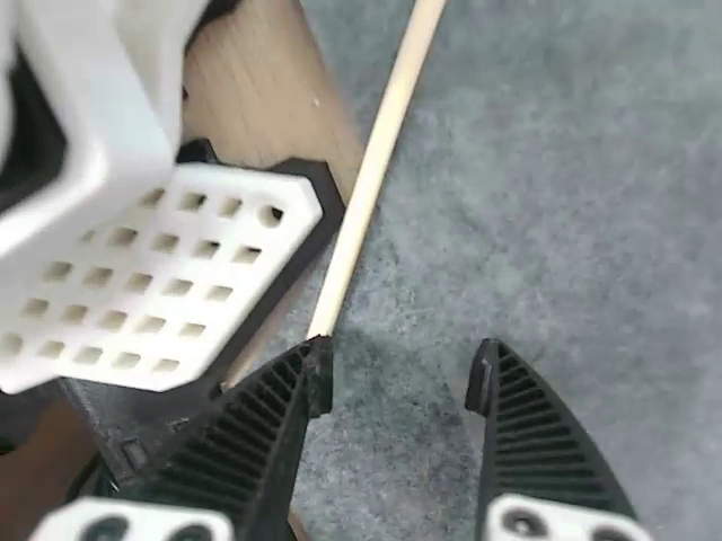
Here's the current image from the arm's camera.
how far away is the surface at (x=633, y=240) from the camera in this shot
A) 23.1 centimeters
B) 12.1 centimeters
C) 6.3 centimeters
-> B) 12.1 centimeters
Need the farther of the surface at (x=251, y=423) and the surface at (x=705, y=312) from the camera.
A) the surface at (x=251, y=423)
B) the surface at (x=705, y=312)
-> B) the surface at (x=705, y=312)
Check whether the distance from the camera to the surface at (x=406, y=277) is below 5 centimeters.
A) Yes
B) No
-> B) No
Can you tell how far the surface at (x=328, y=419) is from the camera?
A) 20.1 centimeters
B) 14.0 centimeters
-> B) 14.0 centimeters
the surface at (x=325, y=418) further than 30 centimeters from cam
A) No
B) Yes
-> A) No
